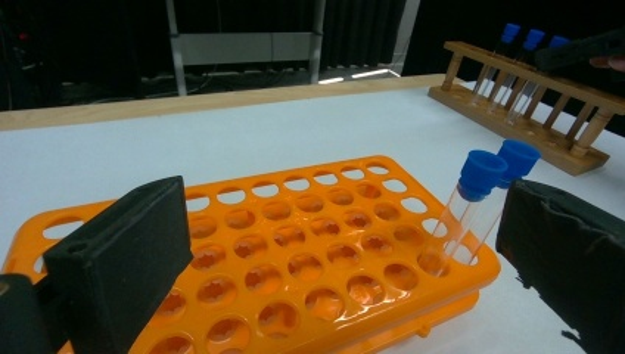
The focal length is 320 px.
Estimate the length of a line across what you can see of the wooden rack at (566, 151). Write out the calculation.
Physical size: about 21.5 cm
Edges: (444, 82), (597, 136)
Apparent size = sqrt((597 - 444)^2 + (136 - 82)^2) = 162 px
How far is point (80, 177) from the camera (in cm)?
27.7
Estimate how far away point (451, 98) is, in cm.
49.2
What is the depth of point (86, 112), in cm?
40.7
